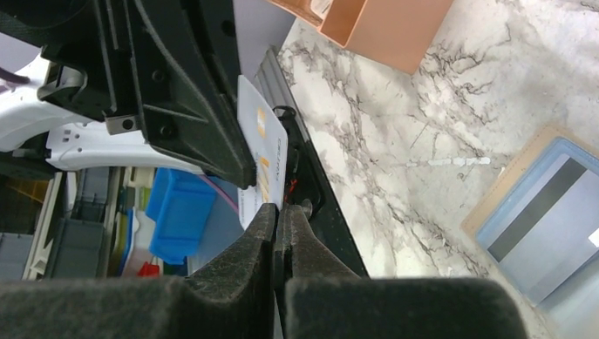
Q: Is the spot at (x=337, y=84) at less than 40 inches from the camera? Return a boolean.
A: True
Q: From the camera's point of view, which is nearer: the spot at (x=31, y=186) or the spot at (x=93, y=102)?
A: The spot at (x=93, y=102)
Q: Guess how far the spot at (x=268, y=126) is from the lens. Give it in inches.
A: Approximately 5.9 inches
Q: Distance of the spot at (x=568, y=60) from the lens in inches?
A: Approximately 10.2 inches
Q: What's the range from the camera to the spot at (x=479, y=254) in inches?
A: Approximately 11.6 inches
